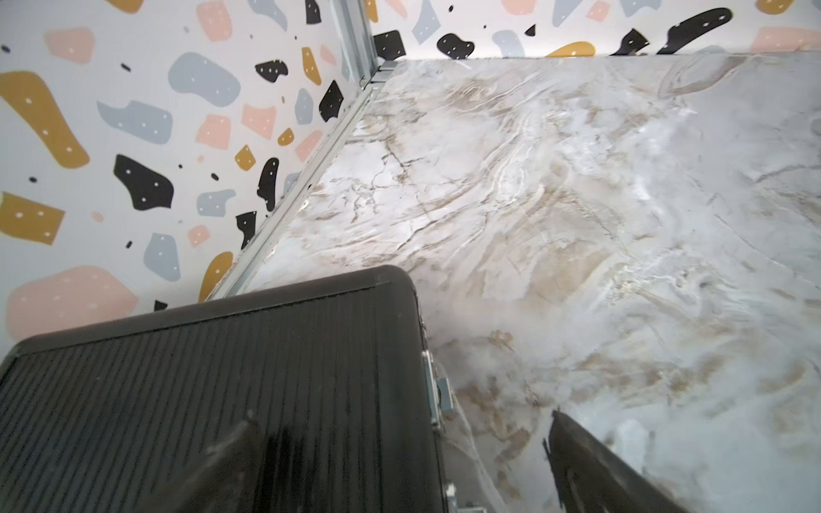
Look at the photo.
fingertips to the ribbed black case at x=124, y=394 along approach axis (cm): 2
the ribbed black case horizontal side vs hand: left
